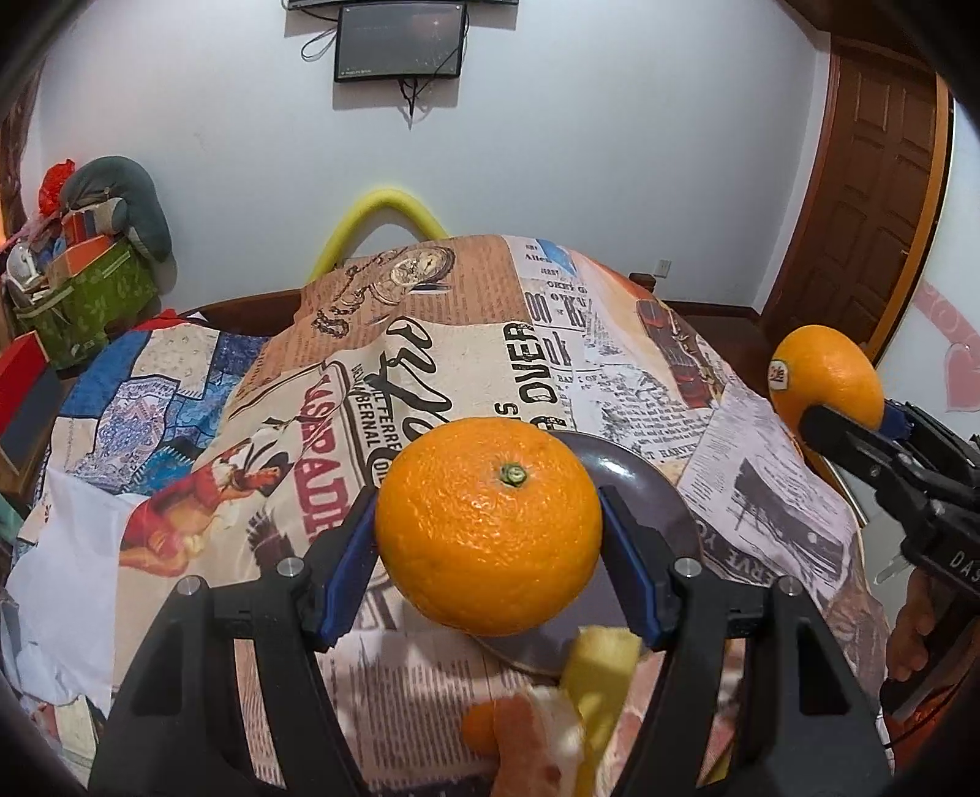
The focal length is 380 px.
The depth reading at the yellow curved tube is 47.4 inches.
